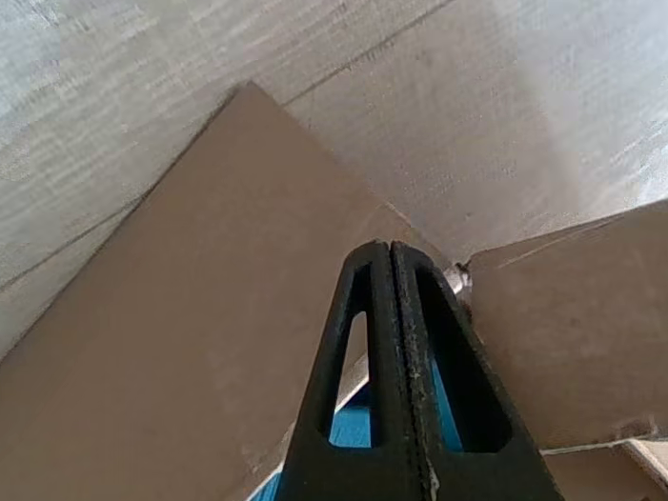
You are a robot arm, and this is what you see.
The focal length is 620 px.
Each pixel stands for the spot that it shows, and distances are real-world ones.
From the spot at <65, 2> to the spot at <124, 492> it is 0.142 m.
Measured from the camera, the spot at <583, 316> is 0.140 m away.
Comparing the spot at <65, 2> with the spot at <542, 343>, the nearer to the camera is the spot at <542, 343>.
